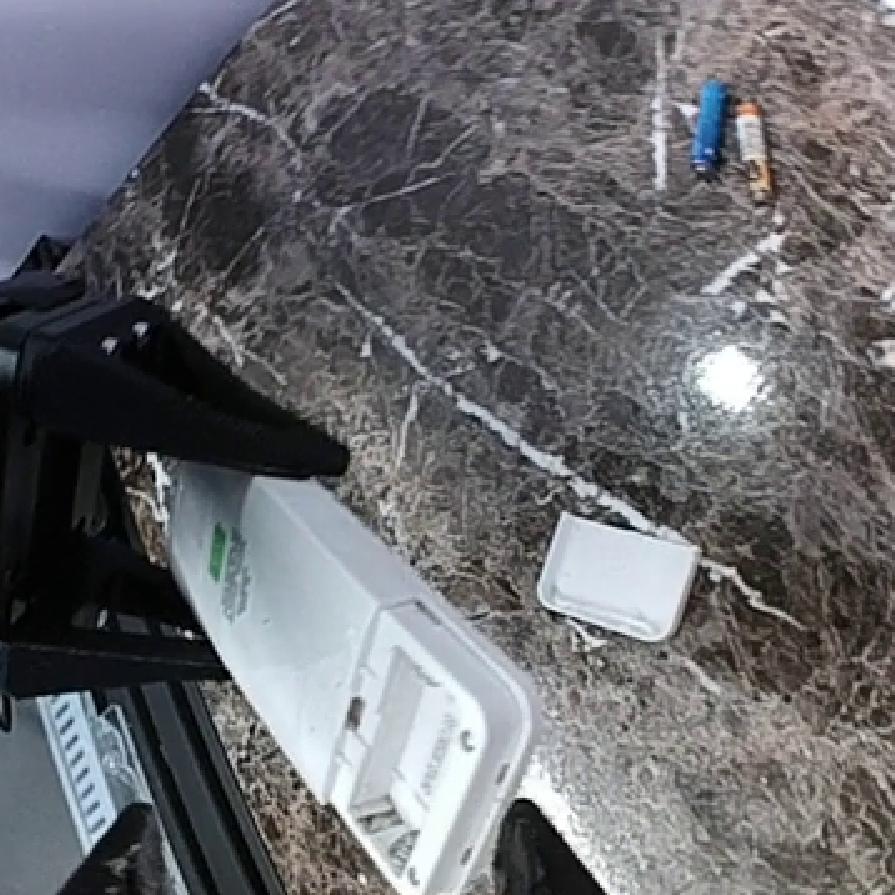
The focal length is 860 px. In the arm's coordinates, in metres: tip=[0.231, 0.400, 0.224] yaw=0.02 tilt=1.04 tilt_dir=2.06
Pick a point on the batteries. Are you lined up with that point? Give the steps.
Batteries: at (708, 123)
Spot straight below the gripper: (725, 773)
Error right in the picture ≈ 0.043 m
Error up in the picture ≈ 0.247 m
Picture right, in the arm's axes = (cos(yaw), sin(yaw)) = (cos(0.02), sin(0.02)) = (1.000, 0.020)
Picture up, in the arm's axes = (-sin(yaw), cos(yaw)) = (-0.020, 1.000)
Move = error right * picture right + error up * picture up = 0.043 * (1.000, 0.020) + 0.247 * (-0.020, 1.000) = (0.038, 0.248) m
New position = tip + move = (0.231, 0.400) + (0.038, 0.248) = (0.269, 0.648) m
Distance to move = sqrt(0.038^2 + 0.248^2) = 0.251 m
Lined up (within 0.02 m)? 0.251 >= 0.02, so no
